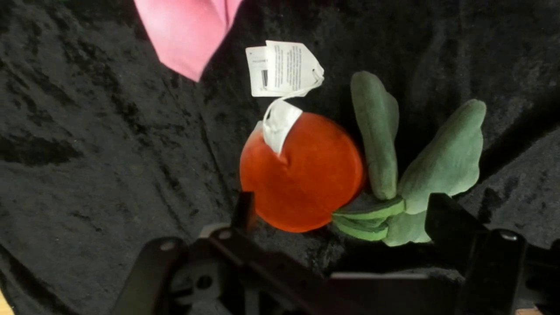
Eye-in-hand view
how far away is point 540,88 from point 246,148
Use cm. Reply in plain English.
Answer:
Somewhere around 20.3cm.
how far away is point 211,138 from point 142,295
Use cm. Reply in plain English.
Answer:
Somewhere around 15.7cm.
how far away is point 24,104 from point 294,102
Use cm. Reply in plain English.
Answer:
Somewhere around 18.8cm.
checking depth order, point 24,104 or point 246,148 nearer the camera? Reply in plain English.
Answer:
That's point 246,148.
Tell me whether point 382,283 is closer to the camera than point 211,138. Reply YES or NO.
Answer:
YES.
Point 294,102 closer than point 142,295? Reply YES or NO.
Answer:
NO.
